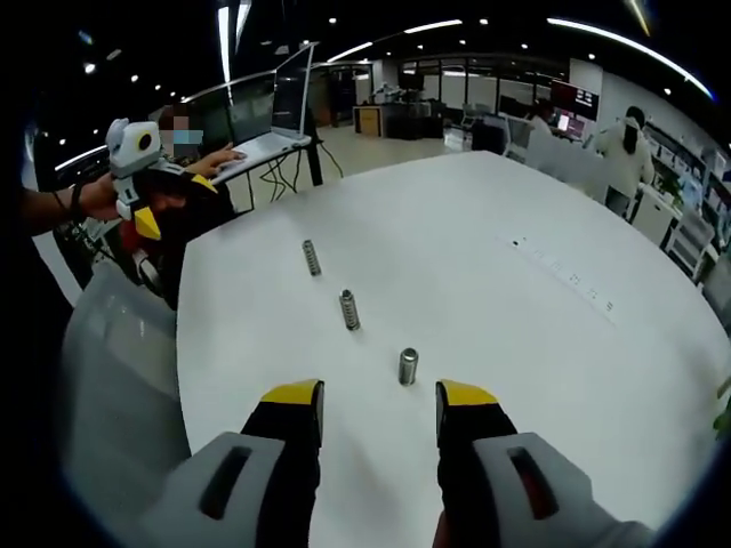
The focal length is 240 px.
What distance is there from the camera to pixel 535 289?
306 mm

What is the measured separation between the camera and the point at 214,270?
0.390 metres

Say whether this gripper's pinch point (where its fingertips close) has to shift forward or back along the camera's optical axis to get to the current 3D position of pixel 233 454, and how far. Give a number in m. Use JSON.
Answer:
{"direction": "back", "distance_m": 0.076}

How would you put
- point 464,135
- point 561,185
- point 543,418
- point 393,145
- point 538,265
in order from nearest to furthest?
point 543,418
point 538,265
point 561,185
point 393,145
point 464,135

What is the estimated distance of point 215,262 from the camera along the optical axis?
408mm

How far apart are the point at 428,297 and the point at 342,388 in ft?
0.528

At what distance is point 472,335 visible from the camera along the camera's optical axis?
0.868ft

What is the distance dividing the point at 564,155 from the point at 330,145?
4380 millimetres

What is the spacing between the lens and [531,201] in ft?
1.720

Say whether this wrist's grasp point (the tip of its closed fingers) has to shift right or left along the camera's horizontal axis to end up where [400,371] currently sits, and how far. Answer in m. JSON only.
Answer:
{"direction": "right", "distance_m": 0.020}

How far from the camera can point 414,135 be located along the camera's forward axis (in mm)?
4325

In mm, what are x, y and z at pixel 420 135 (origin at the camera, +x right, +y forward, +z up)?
(966, 4367, 3006)

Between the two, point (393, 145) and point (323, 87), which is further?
point (323, 87)

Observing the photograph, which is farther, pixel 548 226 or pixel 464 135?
pixel 464 135

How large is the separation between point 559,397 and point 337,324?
0.928 ft

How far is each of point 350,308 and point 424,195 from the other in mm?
392

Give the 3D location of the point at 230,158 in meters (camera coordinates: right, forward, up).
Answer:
(-0.327, 0.426, 0.273)

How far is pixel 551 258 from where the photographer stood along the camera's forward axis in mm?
355

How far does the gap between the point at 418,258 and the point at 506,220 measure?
243 millimetres

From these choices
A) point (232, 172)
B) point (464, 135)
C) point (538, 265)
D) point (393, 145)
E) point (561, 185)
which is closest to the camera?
point (538, 265)

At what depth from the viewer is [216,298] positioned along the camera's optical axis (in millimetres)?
334

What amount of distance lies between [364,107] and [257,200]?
3528 millimetres

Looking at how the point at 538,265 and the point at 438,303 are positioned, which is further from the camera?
the point at 538,265

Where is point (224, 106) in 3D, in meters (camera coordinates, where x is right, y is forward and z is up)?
(-3.557, 3.785, 4.074)

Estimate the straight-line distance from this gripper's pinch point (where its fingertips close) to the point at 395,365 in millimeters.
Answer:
125

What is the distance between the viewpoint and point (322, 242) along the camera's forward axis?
16.51 inches

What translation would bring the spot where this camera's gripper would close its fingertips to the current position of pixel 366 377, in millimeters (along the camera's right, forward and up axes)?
(-13, 113, -41)
